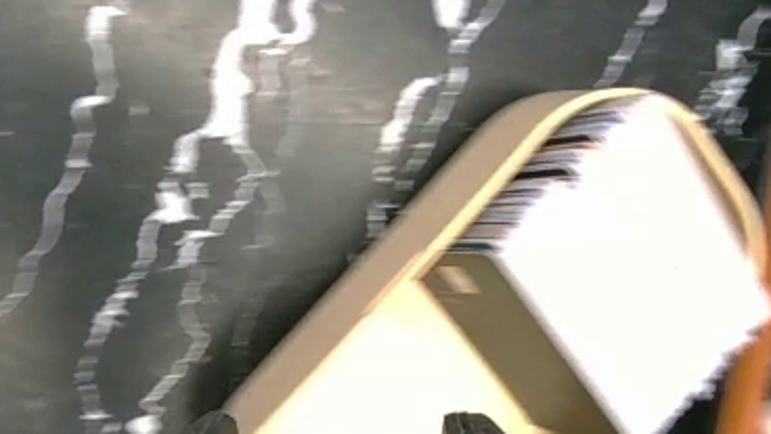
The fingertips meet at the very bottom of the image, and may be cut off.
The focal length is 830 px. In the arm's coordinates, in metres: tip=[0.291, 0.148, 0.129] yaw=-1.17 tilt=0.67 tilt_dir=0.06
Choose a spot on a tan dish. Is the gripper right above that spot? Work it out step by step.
Tan dish: pixel (319, 357)
Going straight down, the gripper lands at: (249, 295)
Gap right in the picture ≈ 0.014 m
Gap up in the picture ≈ -0.010 m
Picture right, in the arm's axes = (cos(yaw), sin(yaw)) = (cos(-1.17), sin(-1.17)) = (0.390, -0.921)
Picture up, in the arm's axes = (-sin(yaw), cos(yaw)) = (0.921, 0.390)
Move = gap right × picture right + gap up × picture up = 0.014 × (0.390, -0.921) + (-0.010) × (0.921, 0.390) = (-0.004, -0.017) m
New position = tip + move = (0.291, 0.148) + (-0.004, -0.017) = (0.287, 0.131) m
Distance to move = √((-0.004)² + (-0.017)²) = 0.017 m
Lined up (within 0.02 m)? 0.017 < 0.02, so yes
